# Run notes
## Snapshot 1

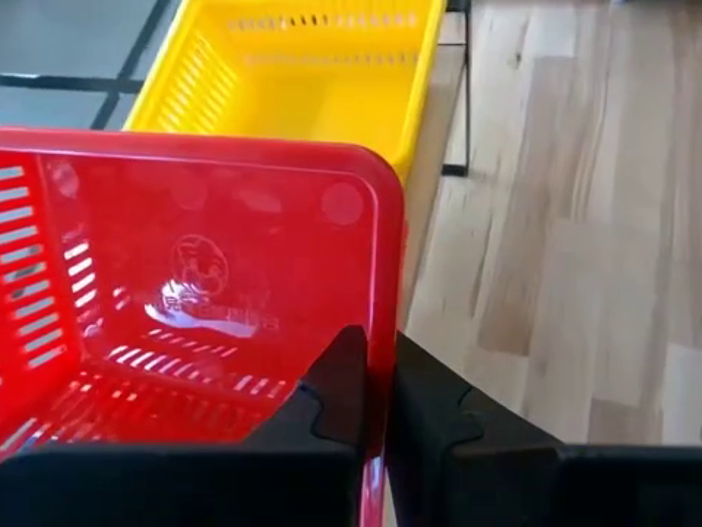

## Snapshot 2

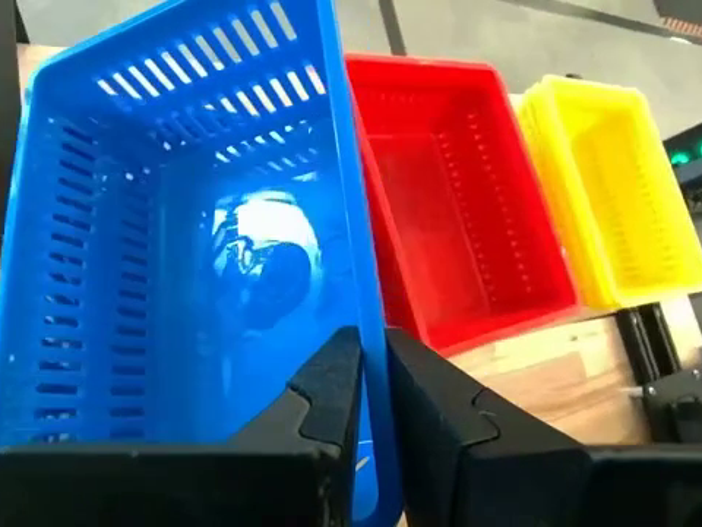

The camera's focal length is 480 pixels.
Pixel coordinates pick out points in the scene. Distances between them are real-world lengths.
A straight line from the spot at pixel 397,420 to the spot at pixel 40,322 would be 14 centimetres long.
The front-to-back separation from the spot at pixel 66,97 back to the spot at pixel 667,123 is 241 centimetres.
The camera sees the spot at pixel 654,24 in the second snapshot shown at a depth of 287 centimetres.
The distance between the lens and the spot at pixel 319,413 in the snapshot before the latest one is 7 centimetres.
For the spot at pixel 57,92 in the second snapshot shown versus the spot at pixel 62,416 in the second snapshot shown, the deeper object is the spot at pixel 57,92 in the second snapshot shown.
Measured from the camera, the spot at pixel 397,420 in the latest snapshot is 9 centimetres away.
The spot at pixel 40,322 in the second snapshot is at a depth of 16 centimetres.
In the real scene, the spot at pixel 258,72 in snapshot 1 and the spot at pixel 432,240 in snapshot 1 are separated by 20 centimetres, point to point.
